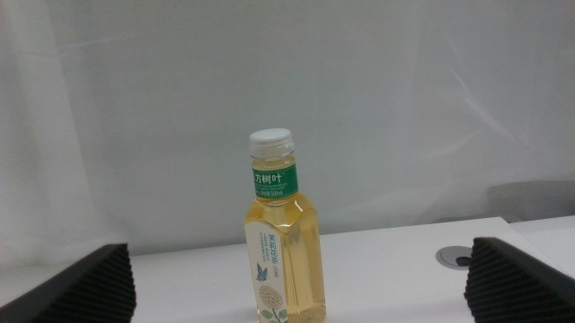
### How far should the hand move laterally to line up with the small grey round grommet? Measure in centimeters.
right: 20.0 centimeters

### distance camera the small grey round grommet
Measure in centimeters.
50.7 centimeters

### How big is the sideways gap from the hand to the bottle, and which way? Measure in centimeters.
left: 1.1 centimeters

### Can you tell how far the bottle is from the camera? Measure in centimeters.
35.5 centimeters

